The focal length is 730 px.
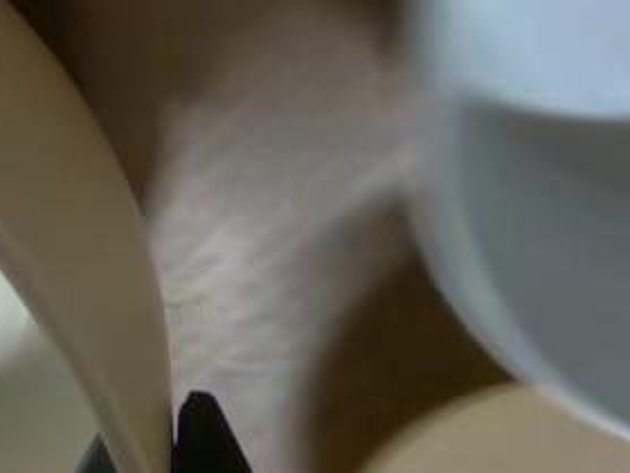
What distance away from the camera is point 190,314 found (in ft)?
0.475

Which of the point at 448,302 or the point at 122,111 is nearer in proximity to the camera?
the point at 122,111

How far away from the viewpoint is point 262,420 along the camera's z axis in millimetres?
161

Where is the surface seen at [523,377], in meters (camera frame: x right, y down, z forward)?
(0.040, 0.028, 0.161)

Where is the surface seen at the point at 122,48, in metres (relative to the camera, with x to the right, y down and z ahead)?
(-0.032, -0.031, 0.116)

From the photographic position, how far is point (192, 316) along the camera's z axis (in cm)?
14.5

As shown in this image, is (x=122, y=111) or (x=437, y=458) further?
(x=437, y=458)

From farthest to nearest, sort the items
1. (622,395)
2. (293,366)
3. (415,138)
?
(293,366) > (415,138) > (622,395)

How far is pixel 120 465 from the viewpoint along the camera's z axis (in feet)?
0.223

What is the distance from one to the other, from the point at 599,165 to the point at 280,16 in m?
0.060

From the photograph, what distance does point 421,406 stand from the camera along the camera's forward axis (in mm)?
162

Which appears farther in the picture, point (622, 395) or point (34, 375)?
point (34, 375)

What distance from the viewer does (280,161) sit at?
13.0 centimetres

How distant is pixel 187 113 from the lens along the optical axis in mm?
124

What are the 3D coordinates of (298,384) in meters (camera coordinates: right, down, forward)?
(-0.004, 0.031, 0.157)

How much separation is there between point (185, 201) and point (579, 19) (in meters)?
0.071

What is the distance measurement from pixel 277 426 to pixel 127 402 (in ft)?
0.316

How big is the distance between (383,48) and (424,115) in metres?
0.014

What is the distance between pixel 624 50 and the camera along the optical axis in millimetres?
128

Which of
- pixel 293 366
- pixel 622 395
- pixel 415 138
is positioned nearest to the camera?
pixel 622 395

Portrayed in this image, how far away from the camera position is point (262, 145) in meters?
0.128

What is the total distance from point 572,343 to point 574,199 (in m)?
0.030
